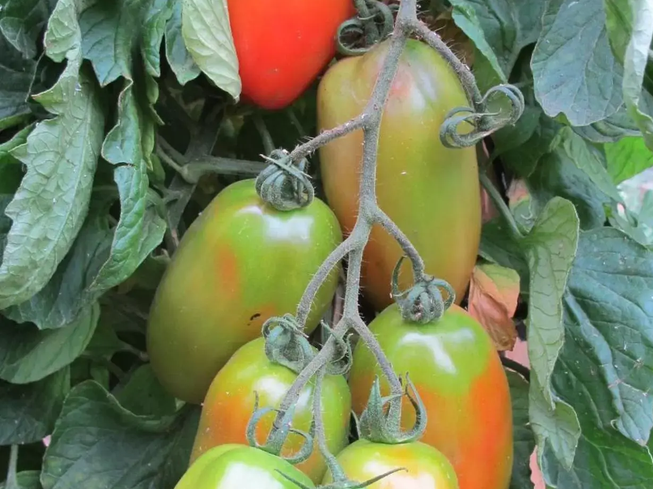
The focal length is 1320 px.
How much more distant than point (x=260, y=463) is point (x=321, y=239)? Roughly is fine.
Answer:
7cm
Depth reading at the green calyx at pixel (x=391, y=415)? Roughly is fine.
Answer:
38cm
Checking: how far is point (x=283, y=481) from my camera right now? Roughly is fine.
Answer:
36cm
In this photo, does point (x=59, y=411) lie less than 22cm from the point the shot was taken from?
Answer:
No
